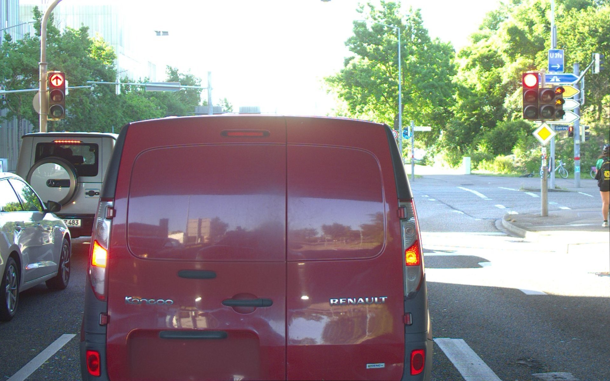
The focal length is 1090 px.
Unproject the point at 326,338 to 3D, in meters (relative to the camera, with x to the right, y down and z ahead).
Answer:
(0.11, 0.70, 5.09)

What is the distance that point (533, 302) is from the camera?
12.0 m

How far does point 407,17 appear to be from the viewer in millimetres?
71736

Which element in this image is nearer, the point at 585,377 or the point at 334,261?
the point at 334,261

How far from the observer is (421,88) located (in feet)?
239

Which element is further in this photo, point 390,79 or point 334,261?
point 390,79

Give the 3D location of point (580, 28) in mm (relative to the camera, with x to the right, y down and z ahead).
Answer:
(17866, -10153, 70118)

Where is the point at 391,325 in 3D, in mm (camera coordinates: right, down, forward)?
(415, 650, 5106)

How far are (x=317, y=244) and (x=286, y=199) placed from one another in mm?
254

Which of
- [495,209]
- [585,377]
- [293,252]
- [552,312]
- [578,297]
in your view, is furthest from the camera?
[495,209]

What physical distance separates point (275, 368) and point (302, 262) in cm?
51

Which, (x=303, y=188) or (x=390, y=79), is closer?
(x=303, y=188)

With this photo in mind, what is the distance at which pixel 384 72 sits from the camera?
72650 millimetres

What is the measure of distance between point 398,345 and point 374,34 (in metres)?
68.5

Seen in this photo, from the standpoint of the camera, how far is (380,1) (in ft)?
248

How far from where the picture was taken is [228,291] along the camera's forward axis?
5.08m

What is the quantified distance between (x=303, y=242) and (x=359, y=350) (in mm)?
572

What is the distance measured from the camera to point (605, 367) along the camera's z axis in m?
8.33

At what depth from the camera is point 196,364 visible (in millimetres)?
5059

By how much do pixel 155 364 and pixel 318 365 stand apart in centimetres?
76

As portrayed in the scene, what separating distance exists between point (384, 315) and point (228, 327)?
2.41 ft

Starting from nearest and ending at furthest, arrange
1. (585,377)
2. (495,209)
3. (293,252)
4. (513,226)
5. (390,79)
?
(293,252)
(585,377)
(513,226)
(495,209)
(390,79)

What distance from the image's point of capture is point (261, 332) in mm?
5054
